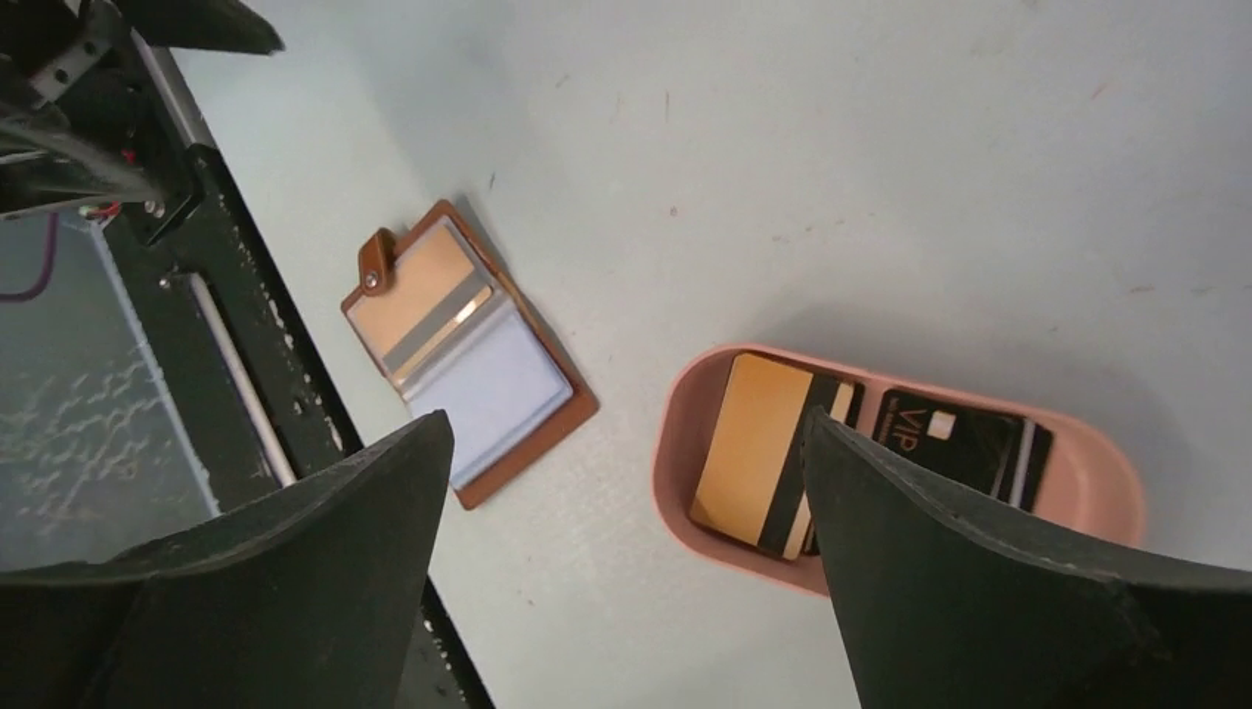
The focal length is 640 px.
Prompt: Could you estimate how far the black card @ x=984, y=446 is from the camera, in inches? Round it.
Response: 11 inches

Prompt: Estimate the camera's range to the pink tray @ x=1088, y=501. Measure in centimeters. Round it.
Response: 26 centimeters

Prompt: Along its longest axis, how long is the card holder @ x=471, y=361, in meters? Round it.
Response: 0.17 meters

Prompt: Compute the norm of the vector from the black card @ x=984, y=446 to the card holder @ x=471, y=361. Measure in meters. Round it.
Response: 0.27 meters

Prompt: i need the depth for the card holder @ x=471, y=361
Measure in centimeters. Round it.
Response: 37 centimeters

